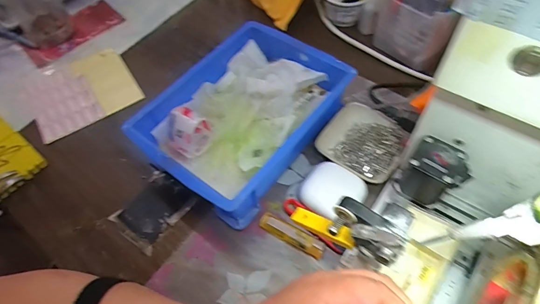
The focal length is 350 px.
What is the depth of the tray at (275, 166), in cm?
45.7
